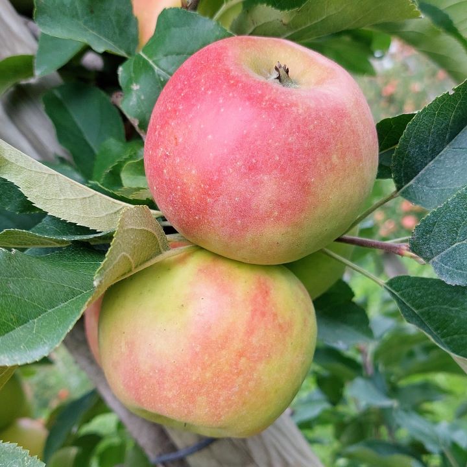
depth of the apple seen at x=261, y=149
a) 0.530 m
b) 0.266 m
c) 0.375 m
b
depth check: the point at x=412, y=27 beyond the point at x=58, y=316?
a) No
b) Yes
b
Depth to the lower apple seen at x=207, y=342, please.
a) 0.278 m
b) 0.158 m
a
Find the distance between the point at x=427, y=252 and the camera.
a) 0.300 m
b) 1.394 m
c) 0.646 m
a
So how far away from us is the point at x=276, y=331 in this picture?
a) 0.452 m
b) 0.286 m
c) 0.715 m
d) 1.130 m
b
Work out how far the lower apple seen at x=207, y=342 is from the apple seen at x=261, y=149.
a) 0.110 m
b) 0.068 m
b
Give me the direct distance from the point at x=276, y=331 to the point at x=427, y=252.
a) 0.134 m
b) 0.092 m
c) 0.064 m
c
What's the length of the vector from the point at x=412, y=27 to the point at x=58, y=316?
a) 0.040 m
b) 0.089 m
c) 0.195 m
d) 0.018 m
c
